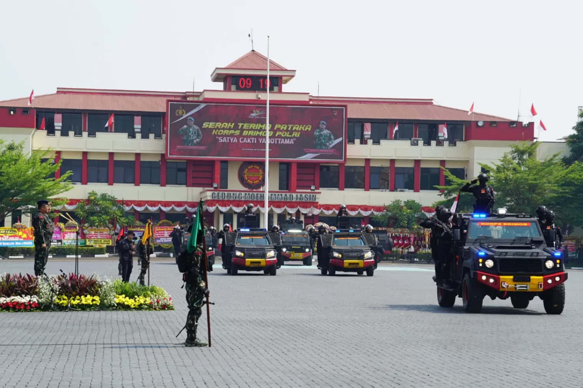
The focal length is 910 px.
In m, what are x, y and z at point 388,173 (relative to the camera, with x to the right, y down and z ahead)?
(7.90, -1.67, 74.44)

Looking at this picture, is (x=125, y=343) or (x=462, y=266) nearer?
(x=125, y=343)

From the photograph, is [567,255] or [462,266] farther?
[567,255]

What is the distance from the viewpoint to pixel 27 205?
2372 inches

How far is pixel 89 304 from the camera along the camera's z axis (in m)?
19.3

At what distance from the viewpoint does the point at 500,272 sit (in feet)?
62.6

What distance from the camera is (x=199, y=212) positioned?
44.6 feet

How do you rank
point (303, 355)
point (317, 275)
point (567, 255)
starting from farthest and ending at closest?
point (567, 255) → point (317, 275) → point (303, 355)

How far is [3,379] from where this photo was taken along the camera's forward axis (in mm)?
10445

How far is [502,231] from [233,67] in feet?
176

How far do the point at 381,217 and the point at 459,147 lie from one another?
9928 millimetres

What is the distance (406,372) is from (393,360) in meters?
1.04

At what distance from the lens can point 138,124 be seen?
71.3 meters

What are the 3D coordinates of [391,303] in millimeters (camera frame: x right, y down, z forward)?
(2478, 2706, 22547)

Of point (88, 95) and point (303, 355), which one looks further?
point (88, 95)

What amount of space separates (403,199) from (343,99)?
38.6 ft

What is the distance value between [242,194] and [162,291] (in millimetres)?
48225

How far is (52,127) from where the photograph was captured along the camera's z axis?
2798 inches

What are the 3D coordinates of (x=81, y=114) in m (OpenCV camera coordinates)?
(-16.41, -6.22, 71.31)

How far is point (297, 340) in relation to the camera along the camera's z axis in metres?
14.7

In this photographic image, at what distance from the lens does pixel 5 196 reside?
57.5m

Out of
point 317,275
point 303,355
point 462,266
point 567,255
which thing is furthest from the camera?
point 567,255

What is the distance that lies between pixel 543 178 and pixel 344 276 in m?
30.6
